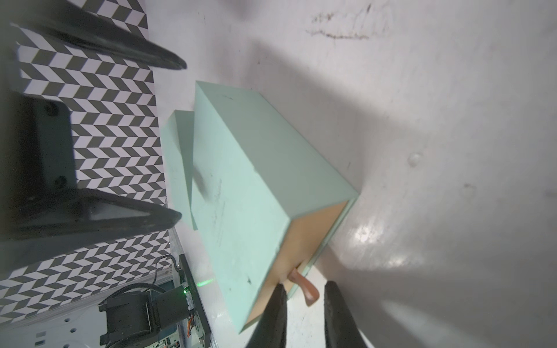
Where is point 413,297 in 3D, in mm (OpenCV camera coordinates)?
(45, 38, 68)

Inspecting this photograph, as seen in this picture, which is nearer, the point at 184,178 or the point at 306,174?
the point at 306,174

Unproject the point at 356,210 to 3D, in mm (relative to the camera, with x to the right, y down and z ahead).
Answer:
(29, 12, 79)

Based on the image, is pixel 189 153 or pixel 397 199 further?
pixel 189 153

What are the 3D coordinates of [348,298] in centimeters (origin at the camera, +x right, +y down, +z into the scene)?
(3.0, 5.2, 9.1)

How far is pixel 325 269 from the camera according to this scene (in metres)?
0.10

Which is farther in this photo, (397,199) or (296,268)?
(296,268)

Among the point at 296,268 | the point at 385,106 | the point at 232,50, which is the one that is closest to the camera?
the point at 385,106

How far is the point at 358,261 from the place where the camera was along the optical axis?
0.08m

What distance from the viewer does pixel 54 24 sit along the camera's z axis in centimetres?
8.6

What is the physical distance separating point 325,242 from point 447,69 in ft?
0.24

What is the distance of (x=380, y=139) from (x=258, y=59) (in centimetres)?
8.7

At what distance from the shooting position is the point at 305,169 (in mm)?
79

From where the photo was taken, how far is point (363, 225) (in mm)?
78

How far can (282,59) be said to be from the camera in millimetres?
98

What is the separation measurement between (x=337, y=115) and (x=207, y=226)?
0.11 metres

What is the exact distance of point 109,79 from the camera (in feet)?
1.41

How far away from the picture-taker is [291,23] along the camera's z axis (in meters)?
0.09

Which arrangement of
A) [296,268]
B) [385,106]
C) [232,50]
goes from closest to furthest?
[385,106] → [296,268] → [232,50]

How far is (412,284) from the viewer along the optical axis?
6.7 centimetres

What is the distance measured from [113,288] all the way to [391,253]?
964mm
